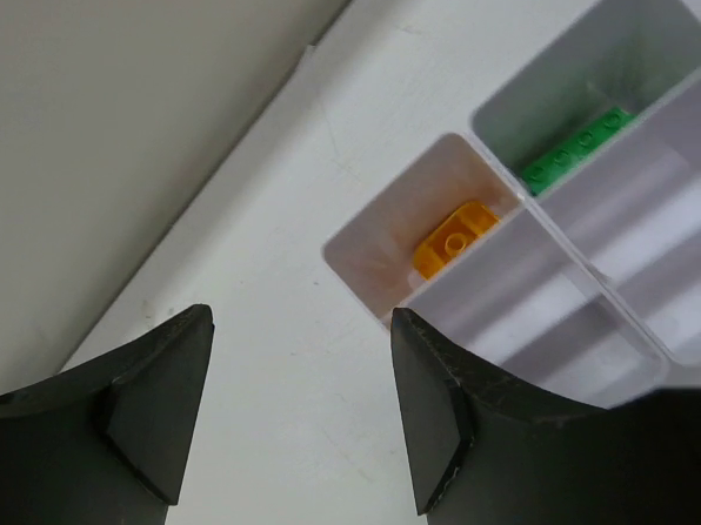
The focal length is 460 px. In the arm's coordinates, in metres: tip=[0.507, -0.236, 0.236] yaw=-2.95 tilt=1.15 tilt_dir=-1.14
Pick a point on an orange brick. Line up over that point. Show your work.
Orange brick: pixel (454, 241)
Where the gripper would land: (453, 342)
Gap right in the image ~ 0.018 m
Gap up in the image ~ 0.061 m
Image right, in the arm's axes = (cos(yaw), sin(yaw)) = (cos(-2.95), sin(-2.95)) = (-0.982, -0.190)
Image up, in the arm's axes = (-sin(yaw), cos(yaw)) = (0.190, -0.982)
Move = gap right * image right + gap up * image up = 0.018 * (-0.982, -0.190) + 0.061 * (0.190, -0.982) = (-0.006, -0.063) m
New position = tip + move = (0.507, -0.236) + (-0.006, -0.063) = (0.501, -0.299) m
Distance to move = sqrt((-0.006)**2 + (-0.063)**2) = 0.063 m
Lined up before moving (within 0.02 m)? 0.063 >= 0.02, so no
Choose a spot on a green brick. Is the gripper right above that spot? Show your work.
Green brick: pixel (579, 146)
Where the gripper would land: (453, 342)
Gap right in the image ~ 0.093 m
Gap up in the image ~ 0.112 m
Image right, in the arm's axes = (cos(yaw), sin(yaw)) = (cos(-2.95), sin(-2.95)) = (-0.982, -0.190)
Image up, in the arm's axes = (-sin(yaw), cos(yaw)) = (0.190, -0.982)
Move = gap right * image right + gap up * image up = 0.093 * (-0.982, -0.190) + 0.112 * (0.190, -0.982) = (-0.070, -0.128) m
New position = tip + move = (0.507, -0.236) + (-0.070, -0.128) = (0.437, -0.364) m
Distance to move = sqrt((-0.070)**2 + (-0.128)**2) = 0.146 m
Lined up (within 0.02 m)? 0.146 >= 0.02, so no
